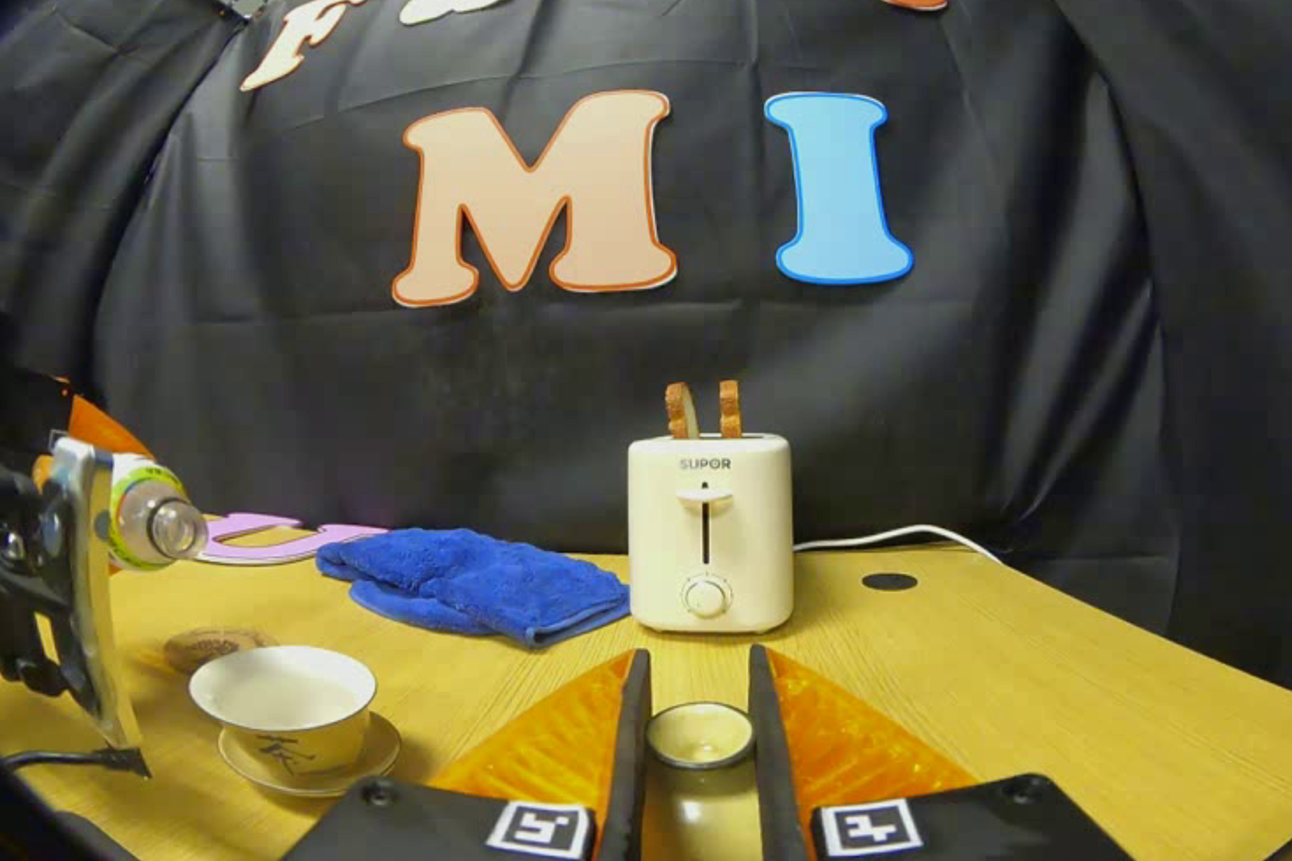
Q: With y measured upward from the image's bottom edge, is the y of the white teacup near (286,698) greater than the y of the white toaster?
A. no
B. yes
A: A
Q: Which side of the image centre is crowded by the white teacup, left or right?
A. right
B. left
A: B
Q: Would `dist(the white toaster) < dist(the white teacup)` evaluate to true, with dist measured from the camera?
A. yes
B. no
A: B
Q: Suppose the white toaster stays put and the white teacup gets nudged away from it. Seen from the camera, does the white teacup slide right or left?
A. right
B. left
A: B
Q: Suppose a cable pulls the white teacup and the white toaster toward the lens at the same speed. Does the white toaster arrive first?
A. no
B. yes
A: A
